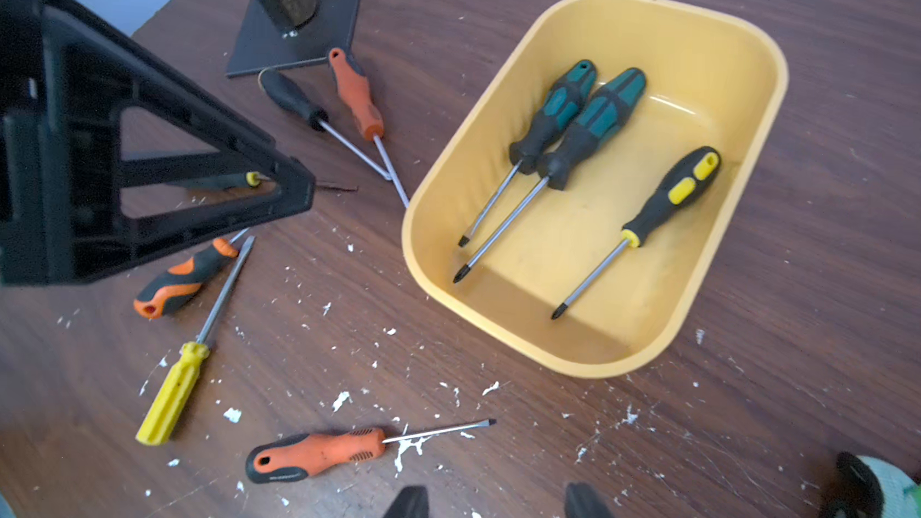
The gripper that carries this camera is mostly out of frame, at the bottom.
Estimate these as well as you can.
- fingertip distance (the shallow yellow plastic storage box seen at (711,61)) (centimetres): 29.9
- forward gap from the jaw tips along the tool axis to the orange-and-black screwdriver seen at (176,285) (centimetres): 21.0
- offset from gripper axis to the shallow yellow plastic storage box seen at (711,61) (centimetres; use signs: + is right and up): [15.0, 11.1]
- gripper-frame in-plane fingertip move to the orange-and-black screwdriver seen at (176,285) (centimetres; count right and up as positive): [-25.8, -3.8]
